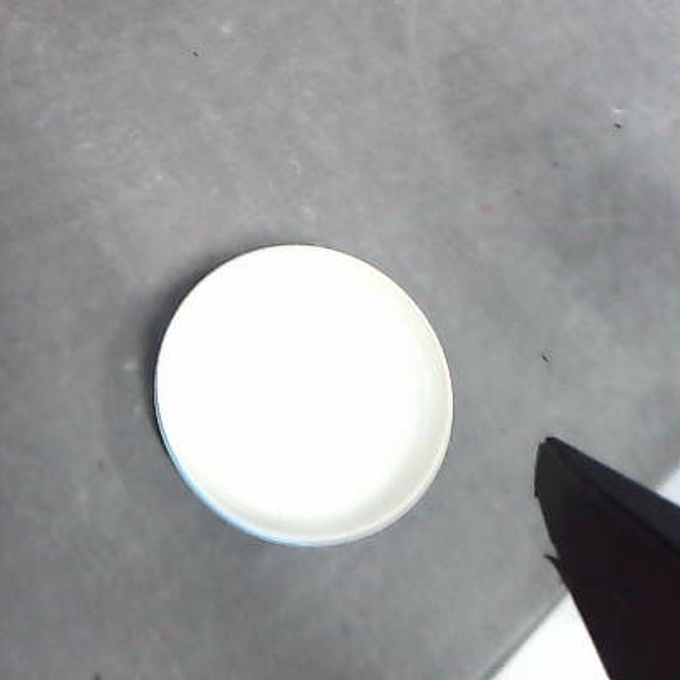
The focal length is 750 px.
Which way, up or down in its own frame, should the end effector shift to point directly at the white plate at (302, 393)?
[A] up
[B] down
B
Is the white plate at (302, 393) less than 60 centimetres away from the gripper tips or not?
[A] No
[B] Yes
B
